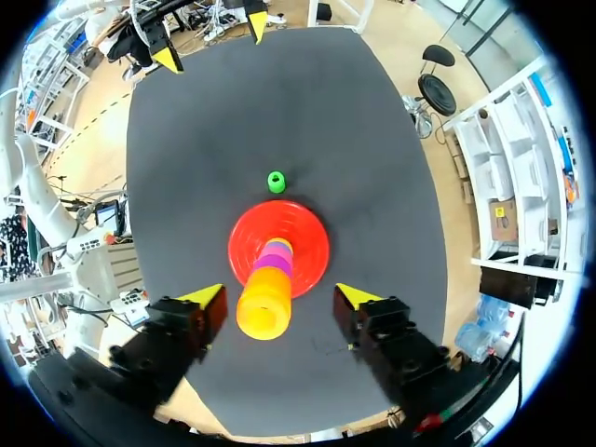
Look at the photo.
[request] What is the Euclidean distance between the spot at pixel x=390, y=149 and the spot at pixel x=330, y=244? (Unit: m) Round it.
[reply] 0.23 m
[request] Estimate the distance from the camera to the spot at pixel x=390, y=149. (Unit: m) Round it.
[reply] 0.35 m
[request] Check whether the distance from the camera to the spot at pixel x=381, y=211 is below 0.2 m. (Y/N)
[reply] N
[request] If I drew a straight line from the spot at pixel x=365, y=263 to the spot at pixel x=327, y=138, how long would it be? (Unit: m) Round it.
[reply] 0.25 m
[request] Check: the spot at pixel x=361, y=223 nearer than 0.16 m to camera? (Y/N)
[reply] N
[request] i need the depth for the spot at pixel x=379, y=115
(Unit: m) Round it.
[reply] 0.35 m
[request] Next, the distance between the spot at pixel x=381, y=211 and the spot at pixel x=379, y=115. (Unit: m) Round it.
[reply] 0.21 m
